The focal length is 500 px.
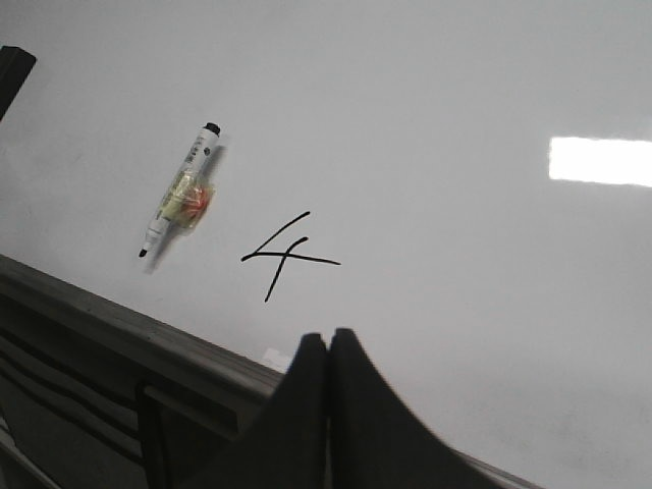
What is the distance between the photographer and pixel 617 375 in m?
0.257

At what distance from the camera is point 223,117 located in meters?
0.472

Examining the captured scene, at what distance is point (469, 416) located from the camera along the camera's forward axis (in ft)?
0.927

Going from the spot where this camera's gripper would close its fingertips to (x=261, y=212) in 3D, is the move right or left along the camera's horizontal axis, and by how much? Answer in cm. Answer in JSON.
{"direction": "left", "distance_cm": 5.7}

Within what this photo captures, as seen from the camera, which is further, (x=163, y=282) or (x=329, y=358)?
(x=163, y=282)

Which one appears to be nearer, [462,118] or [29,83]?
[462,118]

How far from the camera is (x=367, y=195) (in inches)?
14.44

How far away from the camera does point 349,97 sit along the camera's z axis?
1.341 ft

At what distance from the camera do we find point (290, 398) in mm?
84

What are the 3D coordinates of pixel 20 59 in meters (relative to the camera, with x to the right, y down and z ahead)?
(-0.413, -0.233, 0.671)

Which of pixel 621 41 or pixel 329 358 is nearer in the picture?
pixel 329 358

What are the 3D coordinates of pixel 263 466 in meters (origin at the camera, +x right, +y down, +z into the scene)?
(-0.009, 0.030, 0.066)

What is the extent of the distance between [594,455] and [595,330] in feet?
0.205

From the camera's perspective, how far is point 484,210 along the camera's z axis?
0.322 metres

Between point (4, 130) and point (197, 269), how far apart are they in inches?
16.78

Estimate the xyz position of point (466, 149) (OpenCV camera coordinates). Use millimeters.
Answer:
(93, -58, 343)

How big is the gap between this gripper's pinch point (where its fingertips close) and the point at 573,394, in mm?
200

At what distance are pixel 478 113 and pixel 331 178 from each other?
116 mm

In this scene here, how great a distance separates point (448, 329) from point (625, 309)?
0.094 metres

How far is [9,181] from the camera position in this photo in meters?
0.604

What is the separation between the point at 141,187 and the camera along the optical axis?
48.9cm

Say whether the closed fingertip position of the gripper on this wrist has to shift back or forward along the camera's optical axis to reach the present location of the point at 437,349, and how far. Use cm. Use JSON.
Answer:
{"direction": "forward", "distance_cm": 18.7}

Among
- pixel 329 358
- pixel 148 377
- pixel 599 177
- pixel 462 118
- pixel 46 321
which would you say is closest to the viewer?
pixel 329 358

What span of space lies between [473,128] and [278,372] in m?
0.216

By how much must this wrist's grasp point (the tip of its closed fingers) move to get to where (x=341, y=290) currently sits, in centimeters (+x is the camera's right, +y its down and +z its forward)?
(0.7, 0.8, 23.1)

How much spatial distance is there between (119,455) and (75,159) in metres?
0.353

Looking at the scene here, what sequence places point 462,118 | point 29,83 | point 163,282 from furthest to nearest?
point 29,83, point 163,282, point 462,118
